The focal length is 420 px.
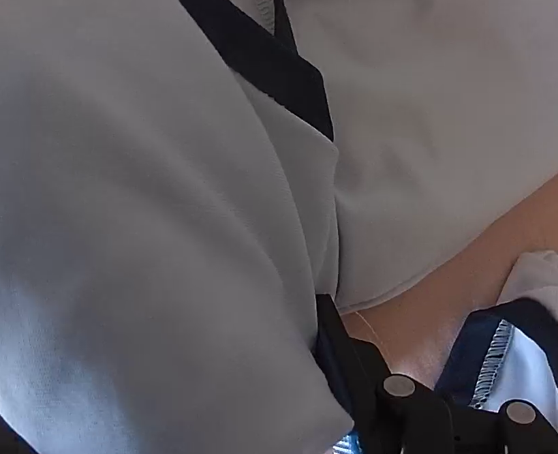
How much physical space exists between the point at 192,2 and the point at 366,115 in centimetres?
6.5

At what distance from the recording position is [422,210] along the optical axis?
12.3 cm

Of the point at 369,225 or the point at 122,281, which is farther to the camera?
the point at 369,225

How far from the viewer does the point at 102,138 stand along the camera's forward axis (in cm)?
6.1

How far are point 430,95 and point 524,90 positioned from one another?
0.053m

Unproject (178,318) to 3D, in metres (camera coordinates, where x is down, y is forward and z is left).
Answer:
(0.014, 0.061, 0.015)

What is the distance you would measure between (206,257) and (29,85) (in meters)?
0.041

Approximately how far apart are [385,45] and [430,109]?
0.028 m

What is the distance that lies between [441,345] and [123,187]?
10.9cm

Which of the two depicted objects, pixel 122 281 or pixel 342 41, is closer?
pixel 122 281

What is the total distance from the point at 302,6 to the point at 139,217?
108 millimetres

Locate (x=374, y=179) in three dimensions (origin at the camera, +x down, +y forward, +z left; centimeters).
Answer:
(-1.4, 12.3, -2.9)

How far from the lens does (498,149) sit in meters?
0.139

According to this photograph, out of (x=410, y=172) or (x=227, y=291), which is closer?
(x=227, y=291)

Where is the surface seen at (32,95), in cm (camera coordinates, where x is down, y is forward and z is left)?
(-2.1, 5.6, 3.9)

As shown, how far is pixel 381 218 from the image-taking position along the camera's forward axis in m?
0.119

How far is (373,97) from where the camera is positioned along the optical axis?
0.421 feet

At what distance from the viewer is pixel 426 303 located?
12.6 cm

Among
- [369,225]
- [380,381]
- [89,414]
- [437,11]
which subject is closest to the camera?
[89,414]

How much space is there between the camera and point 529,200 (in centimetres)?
13.9

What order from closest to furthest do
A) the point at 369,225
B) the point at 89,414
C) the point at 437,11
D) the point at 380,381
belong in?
the point at 89,414
the point at 380,381
the point at 369,225
the point at 437,11

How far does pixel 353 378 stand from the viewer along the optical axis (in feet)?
0.261

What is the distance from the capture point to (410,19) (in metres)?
0.140
